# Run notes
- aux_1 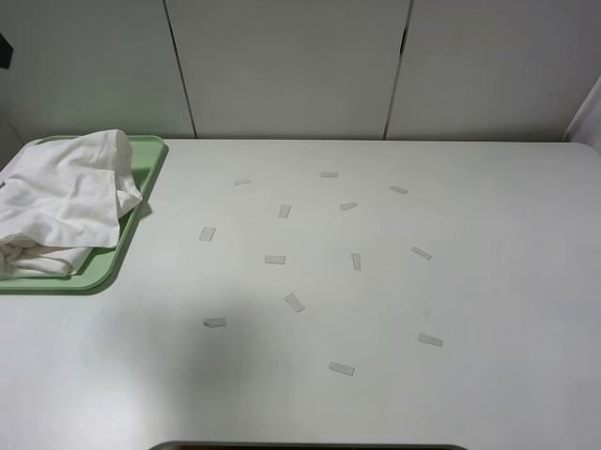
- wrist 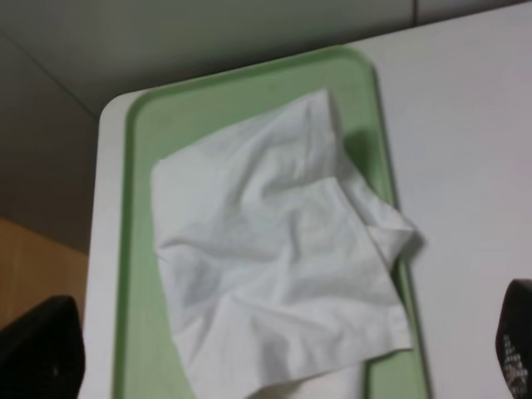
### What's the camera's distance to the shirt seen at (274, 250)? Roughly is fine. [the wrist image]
405 mm

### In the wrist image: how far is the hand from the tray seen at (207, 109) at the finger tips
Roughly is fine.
433 mm

